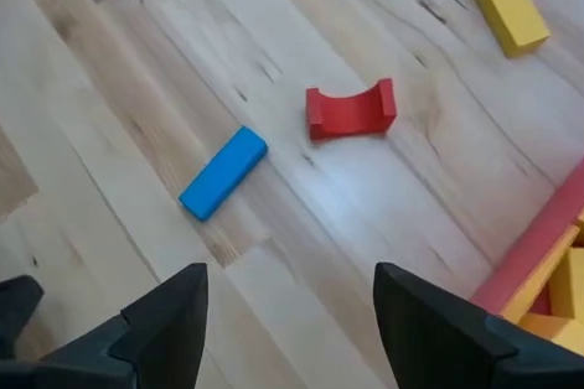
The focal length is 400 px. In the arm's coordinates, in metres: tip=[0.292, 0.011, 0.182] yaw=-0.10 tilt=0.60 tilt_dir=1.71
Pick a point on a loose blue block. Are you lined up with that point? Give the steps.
Loose blue block: pixel (223, 170)
Going straight down, the gripper lands at: (307, 293)
Gap right in the picture ~ -0.059 m
Gap up in the picture ~ 0.091 m
Picture right, in the arm's axes = (cos(yaw), sin(yaw)) = (cos(-0.10), sin(-0.10)) = (0.995, -0.100)
Picture up, in the arm's axes = (-sin(yaw), cos(yaw)) = (0.100, 0.995)
Move = gap right * picture right + gap up * picture up = -0.059 * (0.995, -0.100) + 0.091 * (0.100, 0.995) = (-0.050, 0.096) m
Goal = tip + move = (0.292, 0.011) + (-0.050, 0.096) = (0.242, 0.107) m
Distance to move = sqrt((-0.050)**2 + 0.096**2) = 0.108 m
Lined up (within 0.02 m)? 0.108 >= 0.02, so no
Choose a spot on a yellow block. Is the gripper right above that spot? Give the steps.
Yellow block: pixel (508, 15)
Going straight down, the gripper lands at: (307, 293)
Gap right in the picture ~ 0.155 m
Gap up in the picture ~ 0.201 m
Picture right, in the arm's axes = (cos(yaw), sin(yaw)) = (cos(-0.10), sin(-0.10)) = (0.995, -0.100)
Picture up, in the arm's axes = (-sin(yaw), cos(yaw)) = (0.100, 0.995)
Move = gap right * picture right + gap up * picture up = 0.155 * (0.995, -0.100) + 0.201 * (0.100, 0.995) = (0.174, 0.184) m
Goal = tip + move = (0.292, 0.011) + (0.174, 0.184) = (0.466, 0.195) m
Distance to move = sqrt(0.174**2 + 0.184**2) = 0.253 m
Lined up (within 0.02 m)? 0.253 >= 0.02, so no
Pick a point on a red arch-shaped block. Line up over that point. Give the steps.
Red arch-shaped block: pixel (350, 109)
Going straight down, the gripper lands at: (307, 293)
Gap right in the picture ~ 0.036 m
Gap up in the picture ~ 0.135 m
Picture right, in the arm's axes = (cos(yaw), sin(yaw)) = (cos(-0.10), sin(-0.10)) = (0.995, -0.100)
Picture up, in the arm's axes = (-sin(yaw), cos(yaw)) = (0.100, 0.995)
Move = gap right * picture right + gap up * picture up = 0.036 * (0.995, -0.100) + 0.135 * (0.100, 0.995) = (0.049, 0.131) m
Goal = tip + move = (0.292, 0.011) + (0.049, 0.131) = (0.341, 0.142) m
Distance to move = sqrt(0.049**2 + 0.131**2) = 0.140 m
Already lined up (within 0.02 m)? 0.140 >= 0.02, so no
